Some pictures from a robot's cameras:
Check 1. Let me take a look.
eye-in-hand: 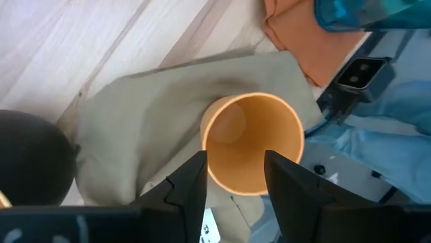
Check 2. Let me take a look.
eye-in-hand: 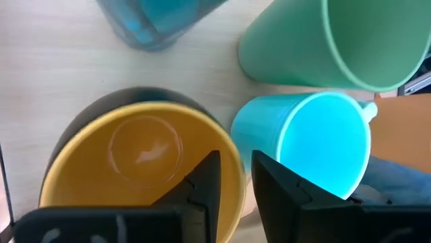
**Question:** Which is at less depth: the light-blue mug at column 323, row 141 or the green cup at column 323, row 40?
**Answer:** The green cup.

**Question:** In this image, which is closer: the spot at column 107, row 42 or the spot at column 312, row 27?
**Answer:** The spot at column 312, row 27.

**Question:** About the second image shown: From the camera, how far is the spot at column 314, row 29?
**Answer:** Around 107 millimetres.

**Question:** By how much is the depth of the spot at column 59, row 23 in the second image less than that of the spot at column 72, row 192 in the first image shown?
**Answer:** 66 millimetres.

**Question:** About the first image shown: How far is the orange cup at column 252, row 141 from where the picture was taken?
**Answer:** Around 225 millimetres.

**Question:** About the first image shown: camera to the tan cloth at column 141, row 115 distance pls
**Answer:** Around 203 millimetres.

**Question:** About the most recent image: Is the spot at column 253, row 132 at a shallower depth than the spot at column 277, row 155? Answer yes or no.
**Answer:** No.

